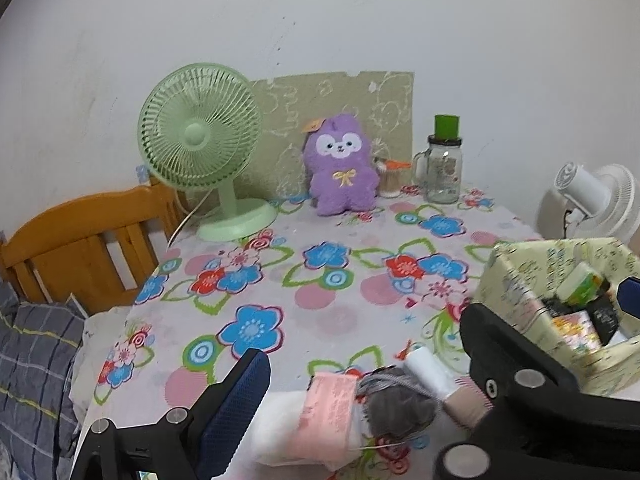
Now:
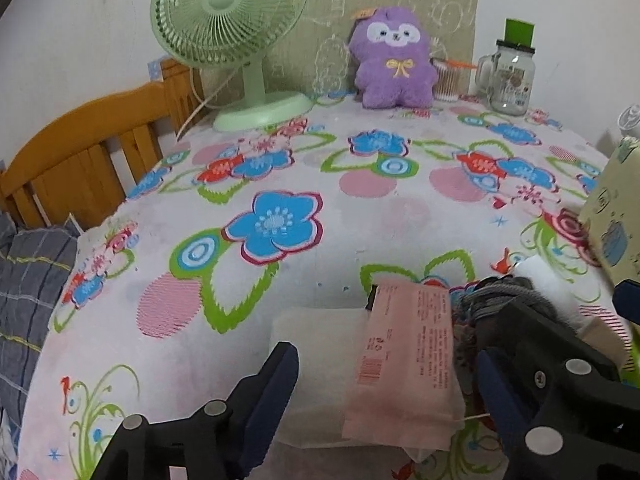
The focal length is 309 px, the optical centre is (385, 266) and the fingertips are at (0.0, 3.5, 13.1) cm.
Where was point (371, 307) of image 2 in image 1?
[309, 389]
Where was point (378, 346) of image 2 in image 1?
[309, 411]
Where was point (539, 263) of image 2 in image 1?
[423, 352]
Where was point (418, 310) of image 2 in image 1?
[333, 391]
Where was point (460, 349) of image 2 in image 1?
[363, 409]
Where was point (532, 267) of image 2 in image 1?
[418, 356]
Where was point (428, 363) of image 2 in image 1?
[335, 419]
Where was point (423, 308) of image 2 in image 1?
[337, 389]
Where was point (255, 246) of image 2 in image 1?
[240, 349]
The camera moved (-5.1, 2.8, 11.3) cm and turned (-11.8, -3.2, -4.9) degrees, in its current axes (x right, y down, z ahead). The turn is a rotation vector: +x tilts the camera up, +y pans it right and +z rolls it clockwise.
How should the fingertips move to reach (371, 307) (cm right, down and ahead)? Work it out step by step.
Match in image 1: (309, 389)
Lens distortion: too large to triangulate
Estimated depth ≈ 15.8 cm
Right of the camera = (x − centre x) × depth / focal length = (371 − 385) × 15.8 / 309 = -0.7 cm
Down from the camera = (y − centre y) × depth / focal length = (307 − 266) × 15.8 / 309 = 2.1 cm
From the fingertips = (right, down, depth) − fingertips = (-0.7, 2.1, 15.8) − (0.0, 3.5, 13.1) = (-0.7, -1.4, 2.7) cm
Would closing now pinch that exact spot? no
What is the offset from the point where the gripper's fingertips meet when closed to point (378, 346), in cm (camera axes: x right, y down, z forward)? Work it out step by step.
Match in image 1: (309, 411)
Lens distortion: too large to triangulate
Estimated depth ≈ 12.7 cm
Right of the camera = (x − centre x) × depth / focal length = (378 − 385) × 12.7 / 309 = -0.3 cm
Down from the camera = (y − centre y) × depth / focal length = (346 − 266) × 12.7 / 309 = 3.3 cm
From the fingertips = (right, down, depth) − fingertips = (-0.3, 3.3, 12.7) − (0.0, 3.5, 13.1) = (-0.3, -0.2, -0.4) cm
Would closing now pinch that exact spot? yes
